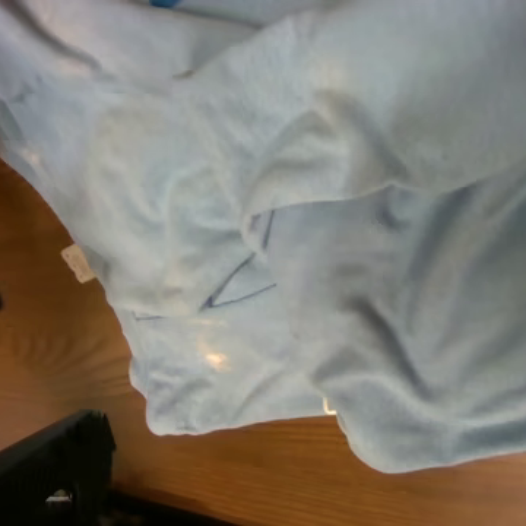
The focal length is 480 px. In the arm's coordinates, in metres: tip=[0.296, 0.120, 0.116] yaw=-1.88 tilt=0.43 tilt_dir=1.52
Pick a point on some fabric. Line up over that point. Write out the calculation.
Fabric: pixel (360, 184)
Where the gripper would land: (449, 220)
Error right in the picture: about -0.035 m
Error up in the picture: about 0.011 m
Picture right, in the arm's axes = (cos(yaw), sin(yaw)) = (cos(-1.88), sin(-1.88)) = (-0.304, -0.953)
Picture up, in the arm's axes = (-sin(yaw), cos(yaw)) = (0.953, -0.304)
Move = error right * picture right + error up * picture up = -0.035 * (-0.304, -0.953) + 0.011 * (0.953, -0.304) = (0.021, 0.030) m
Goal = tip + move = (0.296, 0.120) + (0.021, 0.030) = (0.317, 0.150) m
Distance to move = sqrt(0.021^2 + 0.030^2) = 0.037 m
Lined up before the move (within 0.02 m)? 0.037 >= 0.02, so no
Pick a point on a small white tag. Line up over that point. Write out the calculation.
Small white tag: pixel (75, 257)
Where the gripper would land: (449, 220)
Error right in the picture: about -0.256 m
Error up in the picture: about -0.090 m
Picture right, in the arm's axes = (cos(yaw), sin(yaw)) = (cos(-1.88), sin(-1.88)) = (-0.304, -0.953)
Picture up, in the arm's axes = (-sin(yaw), cos(yaw)) = (0.953, -0.304)
Move = error right * picture right + error up * picture up = -0.256 * (-0.304, -0.953) + (-0.090) * (0.953, -0.304) = (-0.008, 0.271) m
Goal = tip + move = (0.296, 0.120) + (-0.008, 0.271) = (0.288, 0.391) m
Distance to move = sqrt((-0.008)^2 + 0.271^2) = 0.271 m
Lined up before the move (within 0.02 m)? 0.271 >= 0.02, so no
